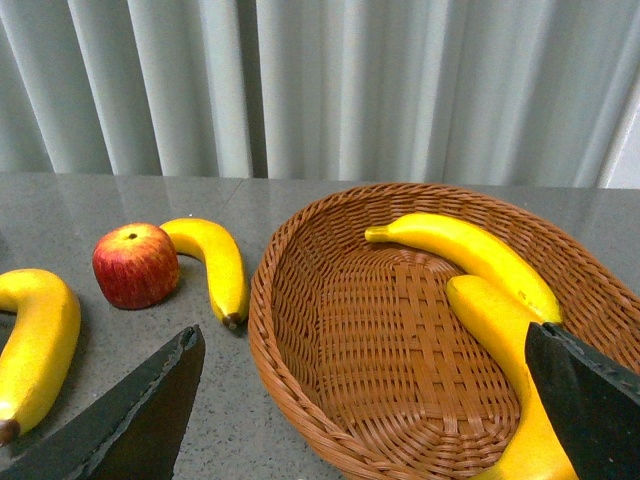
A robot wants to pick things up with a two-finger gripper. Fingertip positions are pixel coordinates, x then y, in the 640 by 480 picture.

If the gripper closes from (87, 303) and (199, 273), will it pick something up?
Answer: No

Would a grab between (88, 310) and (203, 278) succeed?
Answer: No

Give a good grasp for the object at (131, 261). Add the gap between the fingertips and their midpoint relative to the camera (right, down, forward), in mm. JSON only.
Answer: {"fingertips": [[82, 281], [189, 255]], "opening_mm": 90, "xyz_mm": [-164, 21, 356]}

